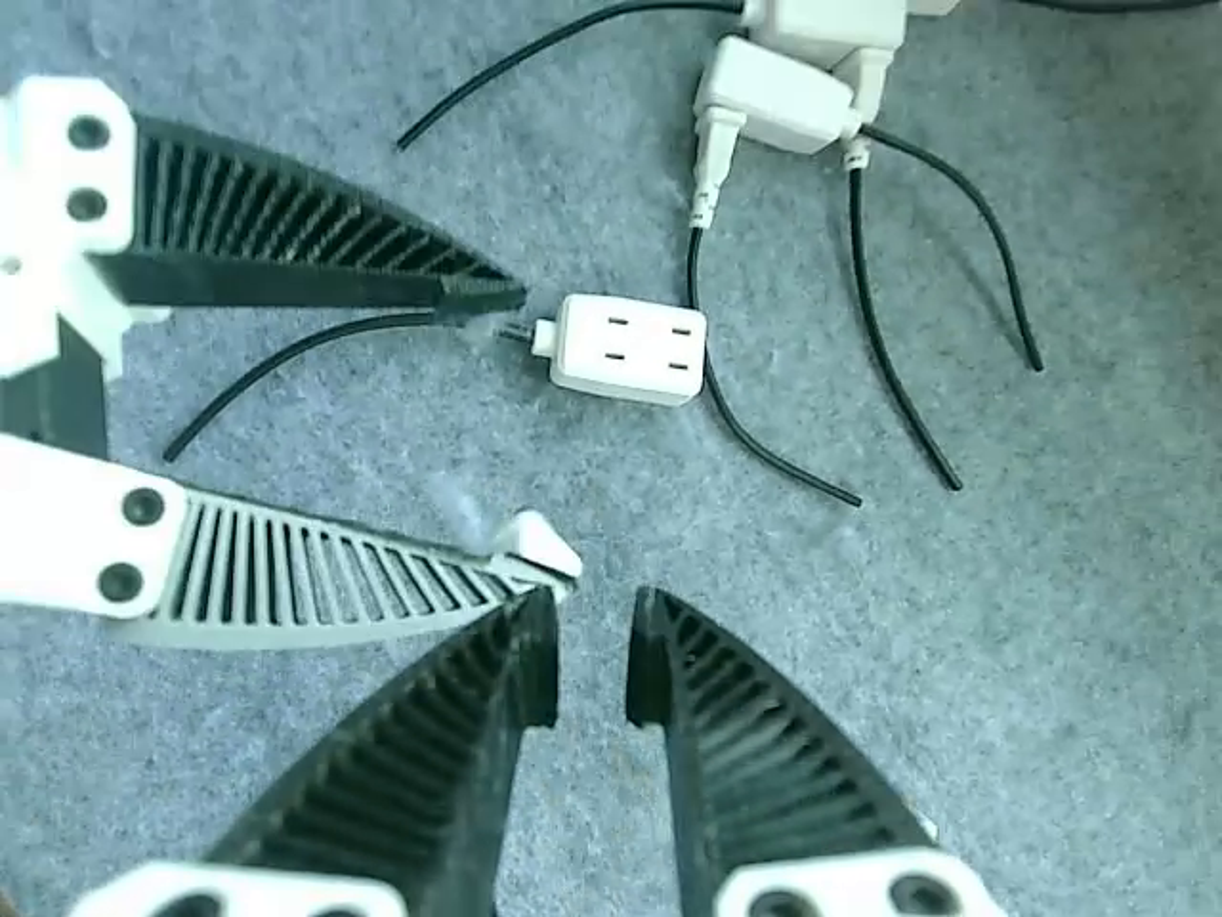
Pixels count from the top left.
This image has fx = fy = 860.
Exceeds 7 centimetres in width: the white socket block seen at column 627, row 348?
No.
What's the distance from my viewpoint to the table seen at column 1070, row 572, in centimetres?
34.8 centimetres.
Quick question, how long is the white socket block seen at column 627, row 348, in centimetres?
5.7 centimetres.
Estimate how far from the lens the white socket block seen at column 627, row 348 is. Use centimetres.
28.2 centimetres.
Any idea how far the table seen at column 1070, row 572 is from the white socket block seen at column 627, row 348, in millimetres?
207 millimetres.
